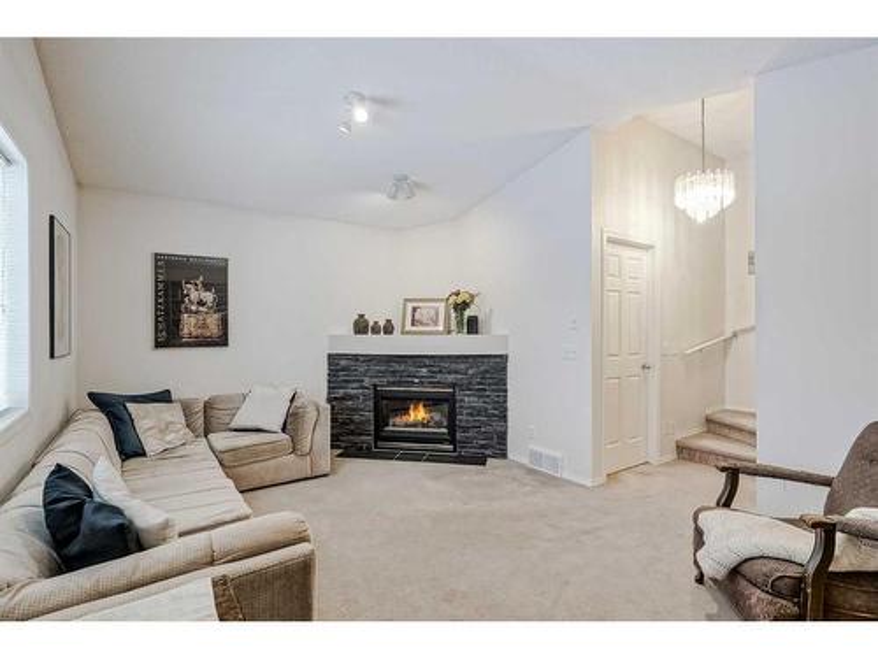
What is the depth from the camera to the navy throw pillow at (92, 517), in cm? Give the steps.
Opposite edges: (58, 463), (92, 566)
Real size across the line of sight ≈ 31.9 cm
Size in pixels = sqrt((92 - 58)^2 + (566 - 463)^2) = 108 px
Focal length ≈ 470 px
Distance from the camera = focal length * real size / size in pixels = 470 * 31.9 / 108 = 138.8 cm
